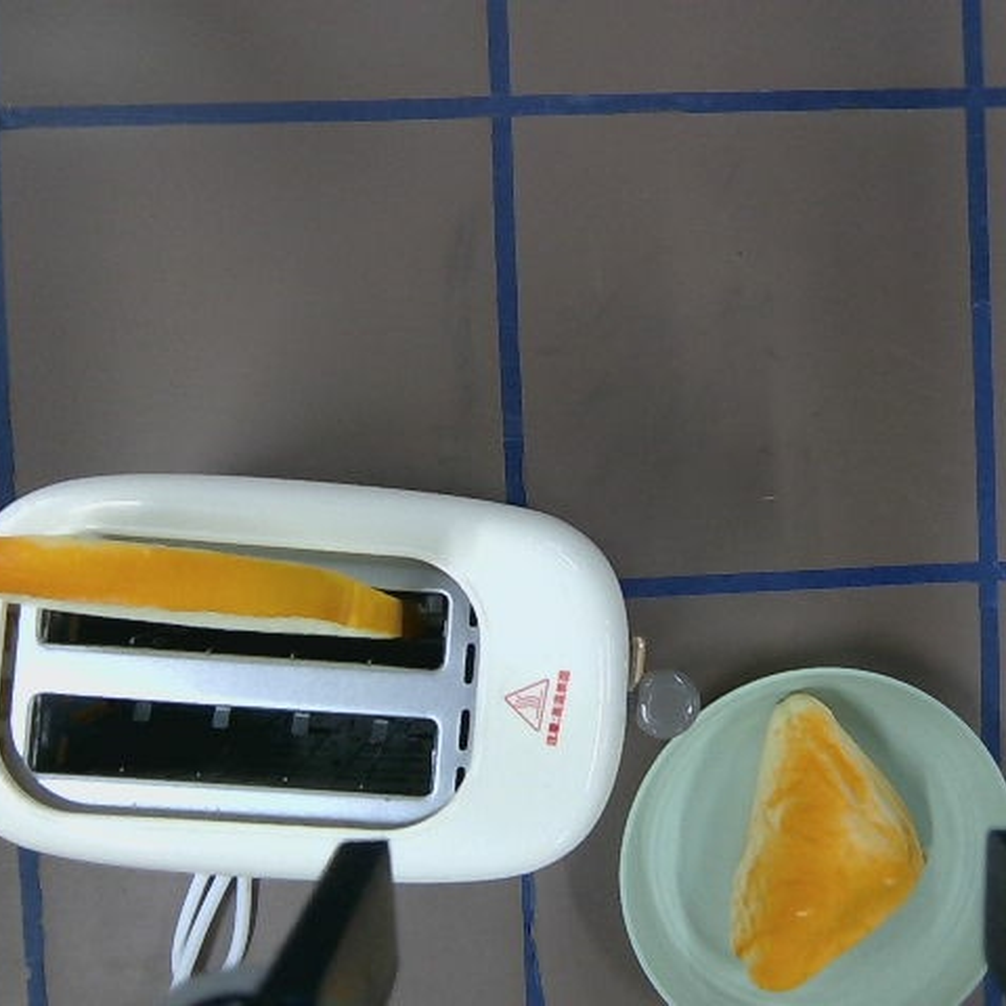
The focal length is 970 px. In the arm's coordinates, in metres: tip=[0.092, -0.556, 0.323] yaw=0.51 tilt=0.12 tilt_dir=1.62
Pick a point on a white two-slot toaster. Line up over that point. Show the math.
White two-slot toaster: at (124, 742)
Spot straight below the gripper: (622, 688)
Error right in the image ≈ -0.178 m
Error up in the image ≈ -0.021 m
Image right, in the arm's axes = (cos(yaw), sin(yaw)) = (cos(0.51), sin(0.51)) = (0.873, 0.488)
Image up, in the arm's axes = (-sin(yaw), cos(yaw)) = (-0.488, 0.873)
Move = error right · image right + error up · image up = -0.178 · (0.873, 0.488) + (-0.021) · (-0.488, 0.873) = (-0.145, -0.105) m
Goal = tip + move = (0.092, -0.556) + (-0.145, -0.105) = (-0.053, -0.661) m
Distance to move = √((-0.145)² + (-0.105)²) = 0.179 m
Lined up before the move (within 0.02 m)? 0.179 ≥ 0.02, so no
